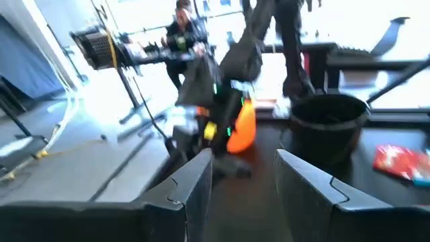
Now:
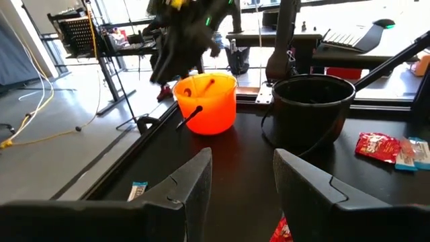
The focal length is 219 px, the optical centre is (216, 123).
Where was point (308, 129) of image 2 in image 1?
[326, 148]
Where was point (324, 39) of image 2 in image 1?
[339, 45]
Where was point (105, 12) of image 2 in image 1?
[118, 23]
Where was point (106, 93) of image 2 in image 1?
[127, 101]
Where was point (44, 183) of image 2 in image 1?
[78, 190]
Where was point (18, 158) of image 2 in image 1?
[53, 167]
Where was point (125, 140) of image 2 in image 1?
[148, 146]
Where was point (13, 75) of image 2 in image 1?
[40, 88]
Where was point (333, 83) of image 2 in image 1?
[347, 101]
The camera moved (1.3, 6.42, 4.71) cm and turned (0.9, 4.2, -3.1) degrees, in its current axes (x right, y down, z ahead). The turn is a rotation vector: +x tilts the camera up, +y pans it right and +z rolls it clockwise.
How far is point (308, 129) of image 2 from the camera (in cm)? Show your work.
In image 1: (326, 148)
Lens distortion: small
Without the rotation = (326, 148) rotated by (-0.9, -4.2, 3.1) degrees = (305, 156)
Disparity in y = 156 - 129 = 27 px
Pixels from centre = 156 - 123 = 33 px
Depth = (focal length * move down - pixels from centre * move ahead) / disparity = (219 * 6.42 - 33 * 4.71) / 27 = (1405.98 - 155.43) / 27 = 1250.55 / 27 = 46.3 cm
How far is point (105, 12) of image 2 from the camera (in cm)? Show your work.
In image 1: (118, 23)
Lens distortion: small
Without the rotation = (118, 23) rotated by (-0.9, -4.2, 3.1) degrees = (105, 18)
Disparity in y = 18 - 12 = 6 px, too small to triangulate
Estimated depth ~ 334.8 cm
